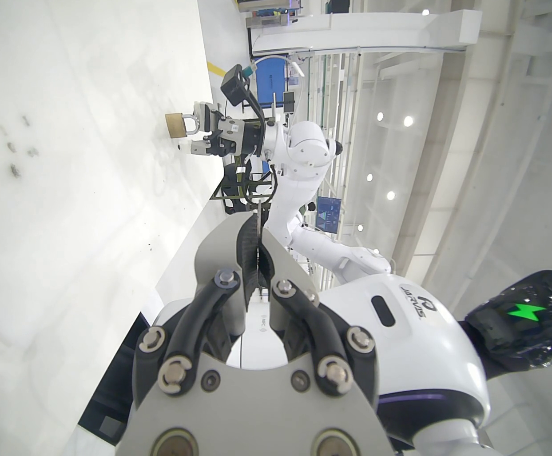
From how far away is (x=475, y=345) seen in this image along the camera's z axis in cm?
35.4

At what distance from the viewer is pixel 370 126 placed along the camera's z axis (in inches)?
202.42

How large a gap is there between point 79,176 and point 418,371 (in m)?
0.51

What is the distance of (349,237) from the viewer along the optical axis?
6.30m

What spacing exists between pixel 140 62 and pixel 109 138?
162 millimetres

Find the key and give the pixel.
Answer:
(258, 217)

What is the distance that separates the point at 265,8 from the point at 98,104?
5.48 metres

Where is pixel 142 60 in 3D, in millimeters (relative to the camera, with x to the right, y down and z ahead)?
(-215, -272, 318)

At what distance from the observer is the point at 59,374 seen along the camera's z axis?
17.3cm

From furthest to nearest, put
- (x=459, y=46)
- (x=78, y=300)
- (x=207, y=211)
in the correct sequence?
(x=459, y=46)
(x=207, y=211)
(x=78, y=300)

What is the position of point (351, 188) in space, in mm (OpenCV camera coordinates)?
(2038, -1073, 5865)

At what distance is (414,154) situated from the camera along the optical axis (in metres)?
4.22

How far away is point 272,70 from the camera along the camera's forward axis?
4.68 meters

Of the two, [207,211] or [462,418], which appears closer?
[462,418]

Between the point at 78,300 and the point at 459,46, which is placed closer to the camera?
the point at 78,300

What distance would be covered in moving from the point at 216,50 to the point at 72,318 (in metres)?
3.48

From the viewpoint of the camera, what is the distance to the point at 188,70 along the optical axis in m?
0.49

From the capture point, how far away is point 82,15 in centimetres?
19.9
